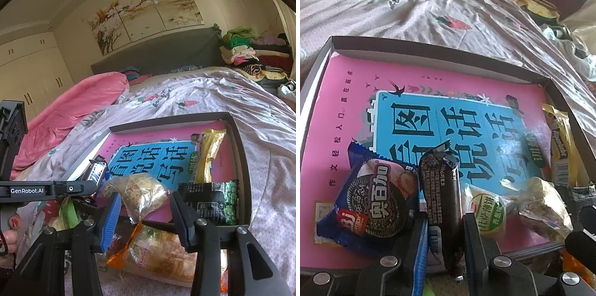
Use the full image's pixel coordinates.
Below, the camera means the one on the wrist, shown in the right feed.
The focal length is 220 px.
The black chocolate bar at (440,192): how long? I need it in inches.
2.7
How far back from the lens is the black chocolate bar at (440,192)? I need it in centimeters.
11.2
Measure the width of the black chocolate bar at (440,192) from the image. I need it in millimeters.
17
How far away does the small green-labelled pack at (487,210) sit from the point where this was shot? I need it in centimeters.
14.6
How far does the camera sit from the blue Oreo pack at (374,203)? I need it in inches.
5.0
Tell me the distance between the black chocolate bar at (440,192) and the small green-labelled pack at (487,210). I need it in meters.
0.048
